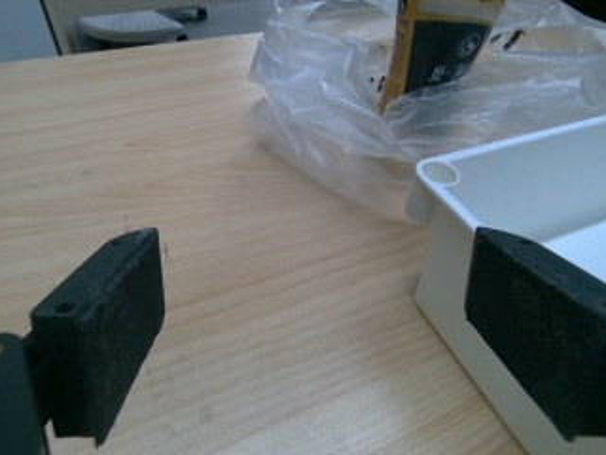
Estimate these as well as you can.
**Question:** Not the pixel distance, the real one: how far is the bag seen at (326, 105) from the surface at (500, 203)?
**Answer:** About 10.9 cm

